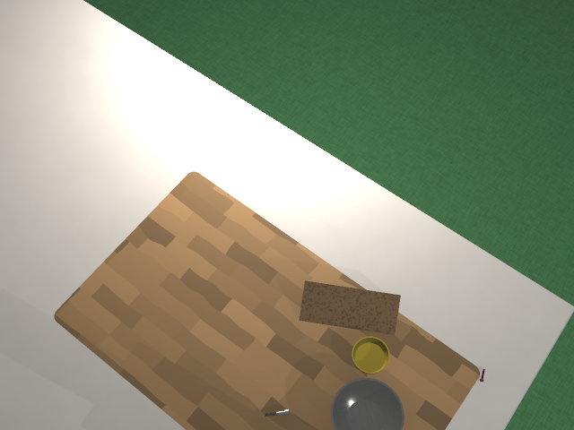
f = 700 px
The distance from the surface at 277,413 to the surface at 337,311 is 18 cm.
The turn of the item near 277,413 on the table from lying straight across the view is 7°.
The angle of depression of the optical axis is 63°.
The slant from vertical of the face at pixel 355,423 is 90°.
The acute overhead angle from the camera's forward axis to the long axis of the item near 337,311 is 81°.
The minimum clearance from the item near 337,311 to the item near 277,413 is 14 cm.
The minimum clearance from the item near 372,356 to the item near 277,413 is 12 cm.
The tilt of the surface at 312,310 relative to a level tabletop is 33°.
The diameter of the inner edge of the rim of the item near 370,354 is 5 cm.
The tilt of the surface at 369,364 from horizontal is 0°.
